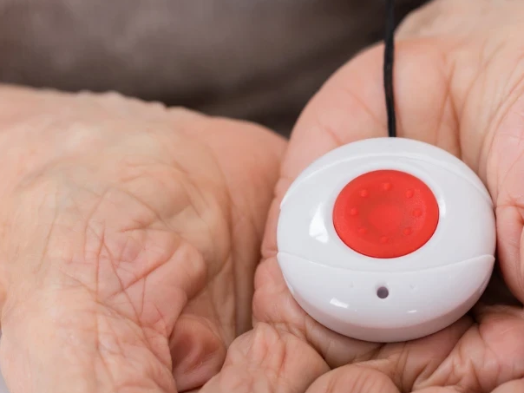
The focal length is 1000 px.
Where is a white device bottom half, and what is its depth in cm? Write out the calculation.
Pixel: (387, 298)
Edge pixels: (293, 296), (479, 296)
Size in the image = 479 - 293 = 186 px
Actual size ≈ 3.7 cm
Depth = focal length × actual size / size in the image = 1000 × 3.7 / 186 = 19.9 cm
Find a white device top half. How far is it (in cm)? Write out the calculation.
Pixel: (387, 239)
Edge pixels: (278, 245), (494, 233)
Size in the image = √((494 - 278)² + (245 - 233)²) = 216 px
Actual size ≈ 4.4 cm
Depth = focal length × actual size / size in the image = 1000 × 4.4 / 216 = 20.4 cm
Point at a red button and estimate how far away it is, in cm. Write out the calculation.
Pixel: (385, 214)
Edge pixels: (333, 216), (437, 212)
Size in the image = √((437 - 333)² + (216 - 212)²) = 104 px
Actual size ≈ 2.2 cm
Depth = focal length × actual size / size in the image = 1000 × 2.2 / 104 = 21.2 cm
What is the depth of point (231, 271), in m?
0.225
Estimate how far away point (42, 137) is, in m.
0.240
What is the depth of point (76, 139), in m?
0.234
